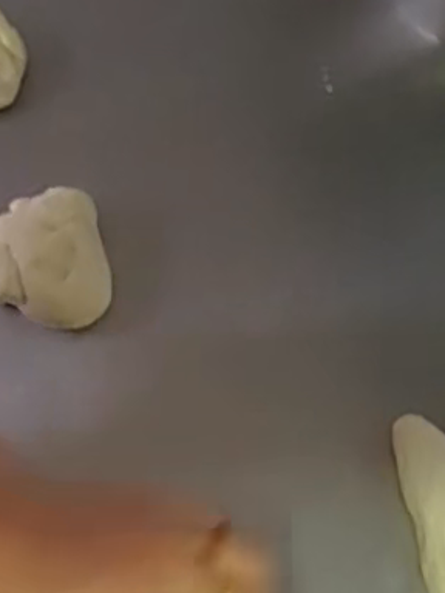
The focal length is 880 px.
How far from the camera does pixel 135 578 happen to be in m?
0.37

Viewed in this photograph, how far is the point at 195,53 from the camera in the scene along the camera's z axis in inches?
31.86

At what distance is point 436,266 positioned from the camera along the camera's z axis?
2.737ft

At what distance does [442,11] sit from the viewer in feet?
2.45

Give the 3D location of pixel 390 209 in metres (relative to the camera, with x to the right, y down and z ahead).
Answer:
(0.164, -0.086, 0.845)

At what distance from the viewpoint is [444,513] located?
44.7cm

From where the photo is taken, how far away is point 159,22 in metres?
0.79

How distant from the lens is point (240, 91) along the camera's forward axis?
0.83 m

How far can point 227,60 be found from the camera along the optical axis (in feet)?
2.67

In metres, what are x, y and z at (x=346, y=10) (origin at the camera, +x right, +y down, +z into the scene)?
(0.113, -0.261, 0.773)

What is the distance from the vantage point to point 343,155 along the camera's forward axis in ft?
2.76
